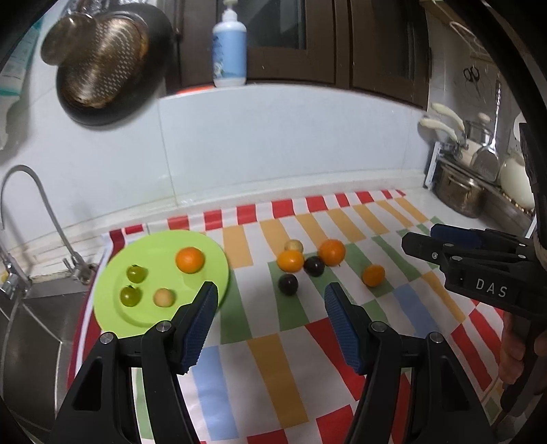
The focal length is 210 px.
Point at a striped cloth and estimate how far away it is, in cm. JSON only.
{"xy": [270, 376], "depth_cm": 17.6}
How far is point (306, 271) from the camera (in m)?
0.28
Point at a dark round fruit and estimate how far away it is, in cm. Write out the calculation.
Location: (287, 282)
Edge pixels: (288, 273), (288, 295)
Size in pixels = 295 - 273 = 22 px
Real size: about 2.8 cm
Distance = focal length * real size / size in pixels = 210 * 2.8 / 22 = 26.7 cm
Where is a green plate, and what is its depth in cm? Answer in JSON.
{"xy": [154, 252], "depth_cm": 31.4}
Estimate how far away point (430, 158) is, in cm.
51.3
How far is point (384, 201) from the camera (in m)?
0.46
